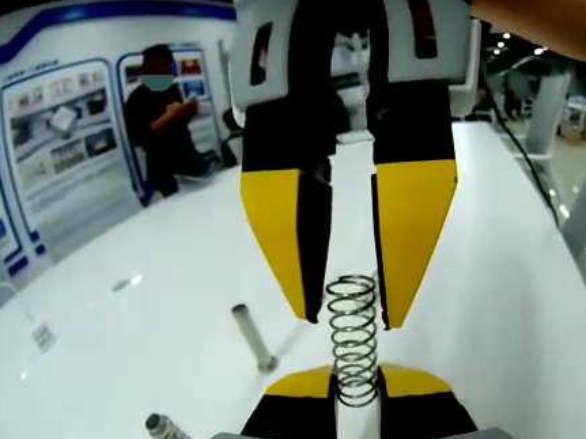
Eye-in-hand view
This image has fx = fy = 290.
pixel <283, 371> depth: 7.5 inches.
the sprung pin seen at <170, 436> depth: 4.1 inches.
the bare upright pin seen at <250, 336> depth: 7.2 inches.
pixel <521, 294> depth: 7.0 inches.
